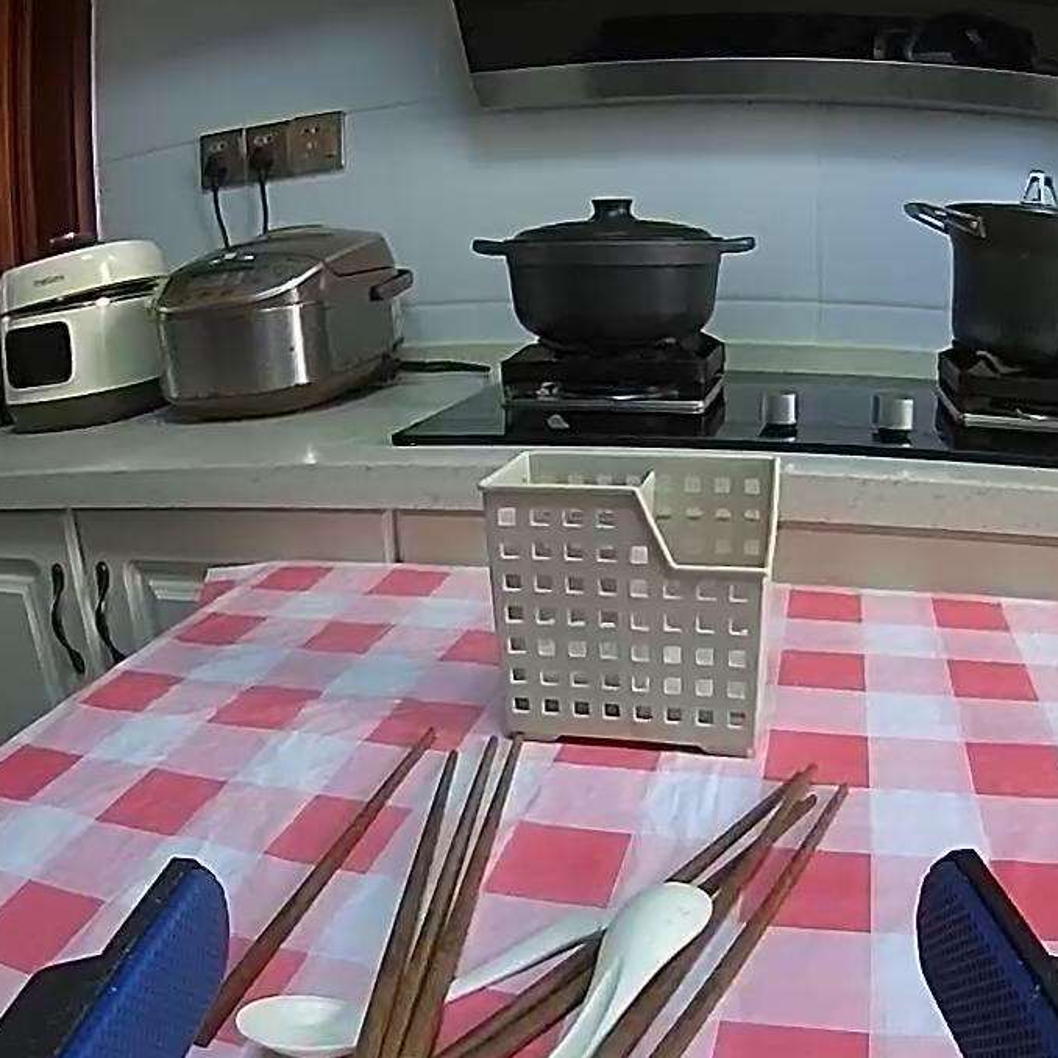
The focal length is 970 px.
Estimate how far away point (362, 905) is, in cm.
40.0
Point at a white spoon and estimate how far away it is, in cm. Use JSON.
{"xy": [659, 921], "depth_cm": 35.8}
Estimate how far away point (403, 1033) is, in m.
0.314
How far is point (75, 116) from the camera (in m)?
1.285
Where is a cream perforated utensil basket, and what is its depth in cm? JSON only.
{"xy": [624, 562], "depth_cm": 47.7}
